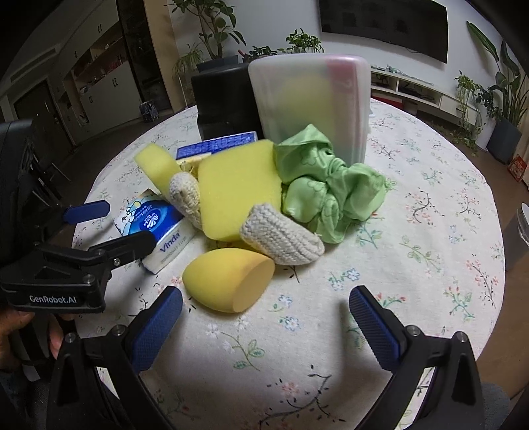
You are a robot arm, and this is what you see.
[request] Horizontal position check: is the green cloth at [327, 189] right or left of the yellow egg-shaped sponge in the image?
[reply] right
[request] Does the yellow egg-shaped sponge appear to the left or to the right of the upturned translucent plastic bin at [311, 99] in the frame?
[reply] left
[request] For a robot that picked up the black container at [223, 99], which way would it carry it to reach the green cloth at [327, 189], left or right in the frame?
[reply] right
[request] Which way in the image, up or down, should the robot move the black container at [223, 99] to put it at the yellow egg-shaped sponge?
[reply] down
